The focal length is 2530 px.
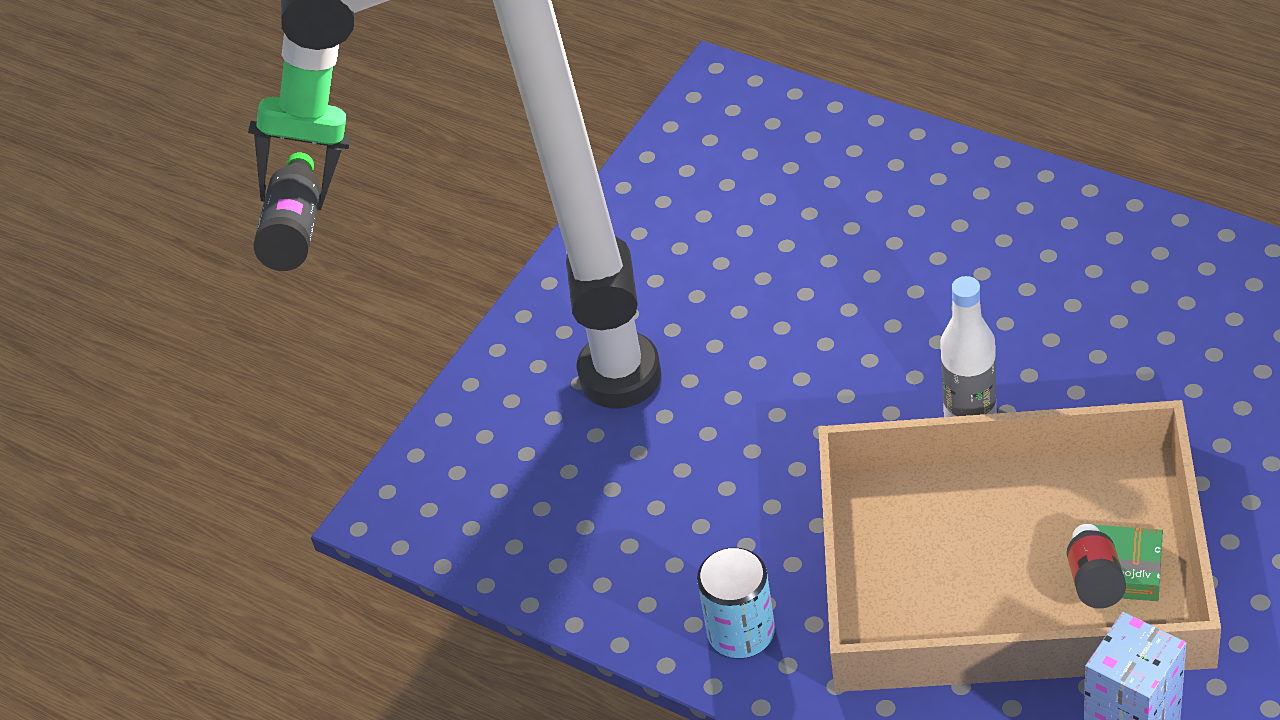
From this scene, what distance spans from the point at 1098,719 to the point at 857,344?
65.0 cm

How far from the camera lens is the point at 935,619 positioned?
272.4 cm

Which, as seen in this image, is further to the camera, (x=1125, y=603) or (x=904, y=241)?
(x=904, y=241)

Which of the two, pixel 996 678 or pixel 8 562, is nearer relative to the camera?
pixel 996 678

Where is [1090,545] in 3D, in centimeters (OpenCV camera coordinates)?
(47.1, 19.4, 264.8)

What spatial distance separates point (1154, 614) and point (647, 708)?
100.2 cm

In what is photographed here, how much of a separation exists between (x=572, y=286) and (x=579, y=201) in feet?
0.490

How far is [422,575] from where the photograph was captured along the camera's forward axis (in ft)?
9.344

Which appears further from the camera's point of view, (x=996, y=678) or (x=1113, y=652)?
(x=996, y=678)

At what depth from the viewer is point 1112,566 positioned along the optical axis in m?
2.612

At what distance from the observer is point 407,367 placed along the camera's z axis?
3.966 meters

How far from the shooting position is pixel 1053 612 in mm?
2711

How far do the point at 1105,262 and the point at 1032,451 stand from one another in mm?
308

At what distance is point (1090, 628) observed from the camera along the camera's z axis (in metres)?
2.693

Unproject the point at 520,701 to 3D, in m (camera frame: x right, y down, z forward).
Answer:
(-0.167, 0.479, 3.546)

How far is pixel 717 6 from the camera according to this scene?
173.60 inches

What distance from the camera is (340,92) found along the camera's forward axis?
14.392ft

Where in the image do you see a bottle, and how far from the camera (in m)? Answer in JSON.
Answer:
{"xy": [288, 215], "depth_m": 2.643}
